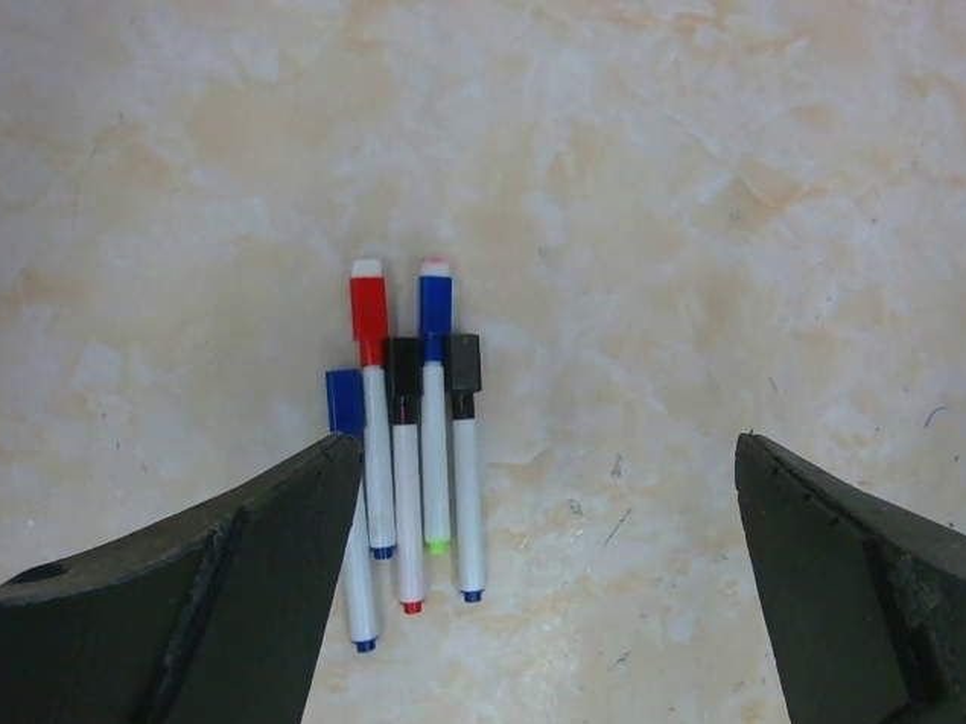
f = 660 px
- Figure out whether the red cap @ (370, 326) lies left or right of the hand.
- Left.
- do i go right to grab the blue cap @ (432, 285)? True or false?
- False.
- What forward distance along the approach axis separates the fingertips from the blue cap @ (432, 285)? In cm, please.
- 10.6 cm.
- Measured only along the gripper's pointing direction, how far away from the fingertips is the red cap @ (370, 326)? In cm, please.
- 8.8 cm.
